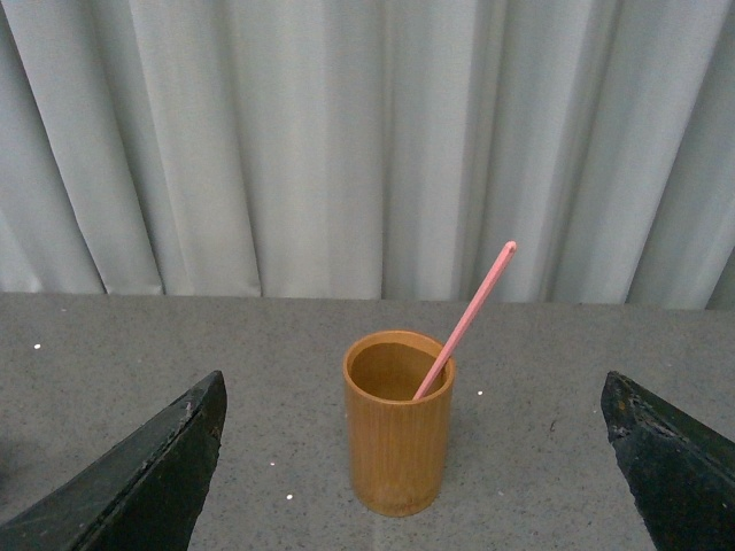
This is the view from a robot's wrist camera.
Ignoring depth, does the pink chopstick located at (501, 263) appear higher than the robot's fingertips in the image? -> yes
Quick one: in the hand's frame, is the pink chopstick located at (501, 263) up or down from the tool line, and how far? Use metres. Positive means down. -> 0.067
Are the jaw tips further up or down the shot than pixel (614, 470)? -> up
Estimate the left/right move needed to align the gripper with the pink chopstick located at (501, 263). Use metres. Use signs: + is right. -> 0.076
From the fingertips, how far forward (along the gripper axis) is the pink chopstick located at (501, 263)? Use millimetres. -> 183
